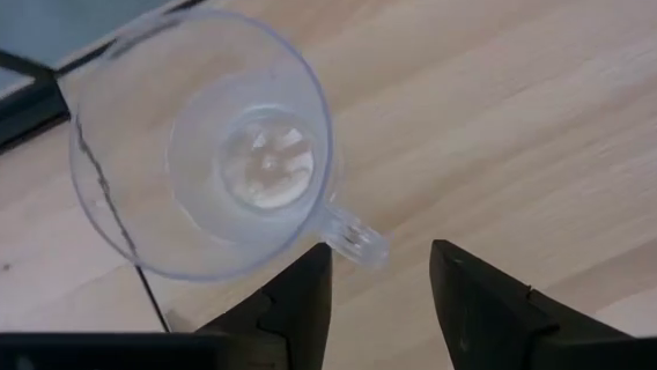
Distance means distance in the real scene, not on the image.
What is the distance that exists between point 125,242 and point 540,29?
0.748ft

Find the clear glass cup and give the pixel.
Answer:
(204, 142)

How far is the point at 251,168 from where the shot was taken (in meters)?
0.18

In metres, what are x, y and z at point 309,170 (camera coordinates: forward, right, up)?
(0.182, -0.009, 0.007)

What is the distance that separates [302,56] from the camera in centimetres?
18.4

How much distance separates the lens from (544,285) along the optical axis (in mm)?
172

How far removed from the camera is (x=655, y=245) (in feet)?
0.68

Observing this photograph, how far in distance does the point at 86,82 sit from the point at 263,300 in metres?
0.18

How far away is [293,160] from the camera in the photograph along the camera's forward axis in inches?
7.19

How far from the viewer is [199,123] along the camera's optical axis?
0.614ft

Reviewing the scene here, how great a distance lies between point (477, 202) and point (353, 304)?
0.251 ft

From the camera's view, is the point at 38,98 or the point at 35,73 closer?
the point at 35,73

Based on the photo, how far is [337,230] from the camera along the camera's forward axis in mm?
180

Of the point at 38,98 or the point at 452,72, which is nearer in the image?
the point at 452,72

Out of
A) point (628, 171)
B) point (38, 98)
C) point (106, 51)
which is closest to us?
point (628, 171)

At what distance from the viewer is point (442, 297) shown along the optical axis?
0.293 feet

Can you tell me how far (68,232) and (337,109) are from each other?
185 millimetres

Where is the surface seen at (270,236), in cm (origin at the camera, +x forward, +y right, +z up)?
(18.3, -2.8, -2.5)
